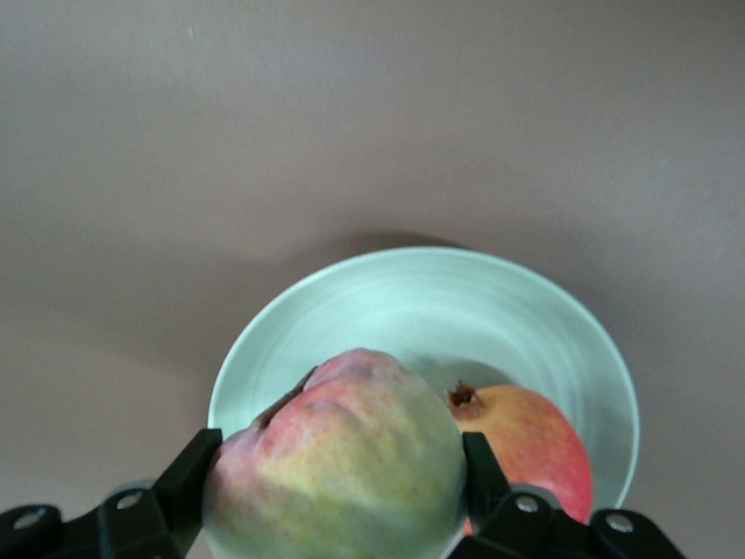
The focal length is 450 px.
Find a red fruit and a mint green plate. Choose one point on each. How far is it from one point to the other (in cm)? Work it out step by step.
Red fruit: at (531, 448), depth ≈ 19.5 cm
Mint green plate: at (431, 302), depth ≈ 23.5 cm
Gap across the image ≈ 7.3 cm
Depth gap = 23.5 − 19.5 = 4.0 cm
Straight-line distance = √(gap across the image² + depth gap²) = √(7.3² + 4.0²) = 8.3 cm
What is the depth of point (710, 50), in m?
0.204
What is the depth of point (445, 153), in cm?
22.1
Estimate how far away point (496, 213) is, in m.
0.228
